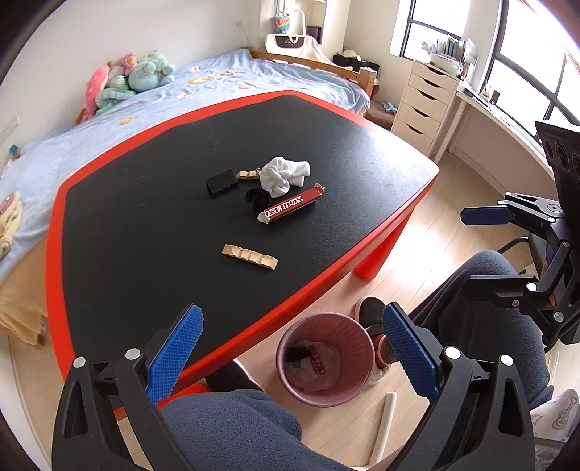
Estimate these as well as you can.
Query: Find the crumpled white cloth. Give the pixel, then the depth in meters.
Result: x=284, y=174, 0.26 meters
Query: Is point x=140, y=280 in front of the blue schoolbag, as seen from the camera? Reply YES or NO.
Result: I'd need a view that shows the blue schoolbag, and this one doesn't.
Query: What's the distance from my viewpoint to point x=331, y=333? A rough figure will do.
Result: ~0.54 meters
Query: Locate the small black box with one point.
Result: x=220, y=183
